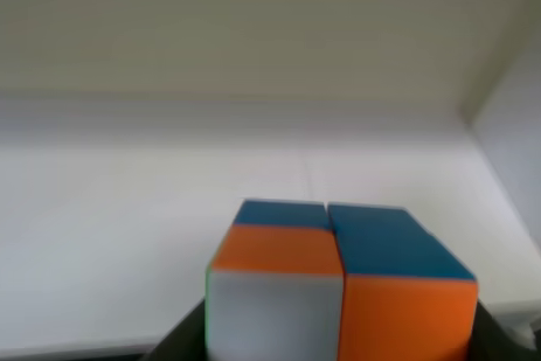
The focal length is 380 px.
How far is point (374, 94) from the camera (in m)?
0.38
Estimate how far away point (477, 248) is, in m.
0.30
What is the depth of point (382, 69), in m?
0.36
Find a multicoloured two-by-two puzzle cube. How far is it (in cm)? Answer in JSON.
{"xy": [313, 344], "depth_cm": 7.5}
